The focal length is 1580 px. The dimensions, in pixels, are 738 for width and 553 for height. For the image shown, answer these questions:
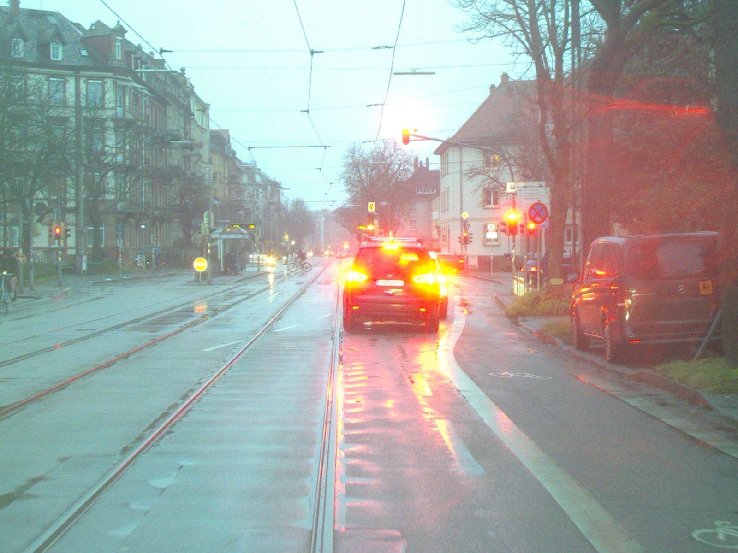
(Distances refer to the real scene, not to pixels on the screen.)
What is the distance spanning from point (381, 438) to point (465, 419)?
158cm

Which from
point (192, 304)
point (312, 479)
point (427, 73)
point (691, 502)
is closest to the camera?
point (691, 502)

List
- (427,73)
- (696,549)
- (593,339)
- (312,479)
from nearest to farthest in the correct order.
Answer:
(696,549), (312,479), (593,339), (427,73)

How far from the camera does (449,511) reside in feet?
31.5

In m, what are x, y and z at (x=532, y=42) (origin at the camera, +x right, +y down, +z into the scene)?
(3.98, -5.65, 38.38)

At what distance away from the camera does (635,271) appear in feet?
73.6

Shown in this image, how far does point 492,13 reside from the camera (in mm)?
40447

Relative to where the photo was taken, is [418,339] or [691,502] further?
[418,339]

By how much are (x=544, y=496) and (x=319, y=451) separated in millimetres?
2422

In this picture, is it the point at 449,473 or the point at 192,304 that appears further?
the point at 192,304

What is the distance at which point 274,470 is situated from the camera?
1108 cm

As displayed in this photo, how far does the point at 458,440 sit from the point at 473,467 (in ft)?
4.85

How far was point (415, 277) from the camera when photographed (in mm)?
29964

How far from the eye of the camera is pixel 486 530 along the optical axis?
8690 mm

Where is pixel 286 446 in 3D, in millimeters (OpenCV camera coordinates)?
(-647, 1326, 12377)

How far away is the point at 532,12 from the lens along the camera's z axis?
3920 cm

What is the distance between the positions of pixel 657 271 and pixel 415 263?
837cm

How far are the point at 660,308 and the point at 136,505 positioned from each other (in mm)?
13938

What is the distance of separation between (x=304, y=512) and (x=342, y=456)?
8.57 ft

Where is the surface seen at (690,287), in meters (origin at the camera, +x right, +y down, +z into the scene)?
(4.51, 0.15, 22.20)

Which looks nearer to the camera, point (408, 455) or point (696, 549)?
point (696, 549)

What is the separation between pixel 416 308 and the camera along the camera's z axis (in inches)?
1179

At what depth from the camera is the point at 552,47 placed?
133 ft
